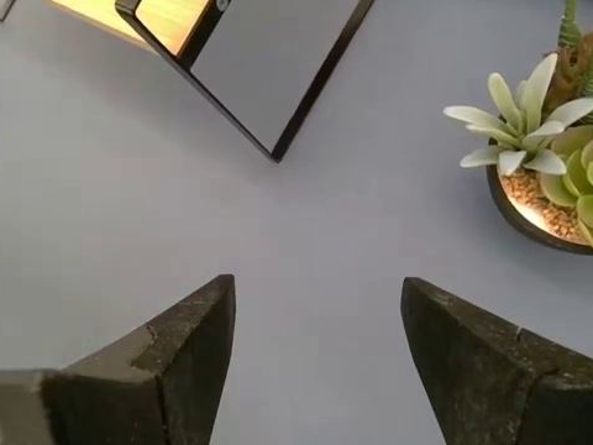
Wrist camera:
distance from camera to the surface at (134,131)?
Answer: 38.3 cm
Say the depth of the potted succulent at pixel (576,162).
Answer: 20.5 cm
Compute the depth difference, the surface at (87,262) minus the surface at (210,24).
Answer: 16.9 cm
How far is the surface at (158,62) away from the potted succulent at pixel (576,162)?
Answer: 35.9 cm
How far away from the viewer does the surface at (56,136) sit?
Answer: 41.1 cm
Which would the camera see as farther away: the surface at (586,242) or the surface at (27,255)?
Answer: the surface at (27,255)
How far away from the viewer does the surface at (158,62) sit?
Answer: 39.3 cm
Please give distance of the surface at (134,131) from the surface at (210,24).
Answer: 21.8 cm
